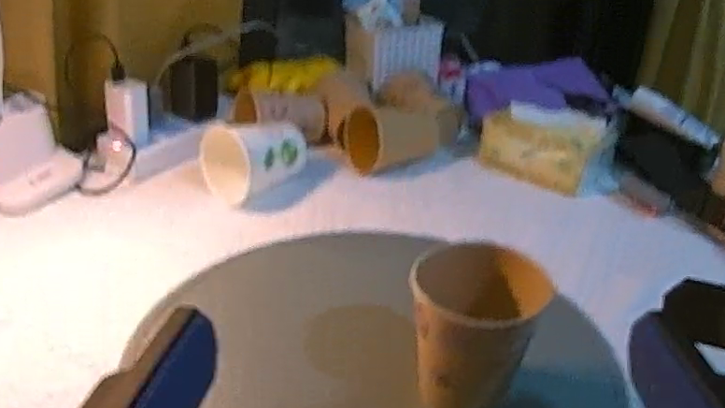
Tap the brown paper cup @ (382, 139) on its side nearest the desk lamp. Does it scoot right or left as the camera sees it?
right

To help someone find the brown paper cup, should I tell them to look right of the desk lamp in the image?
yes

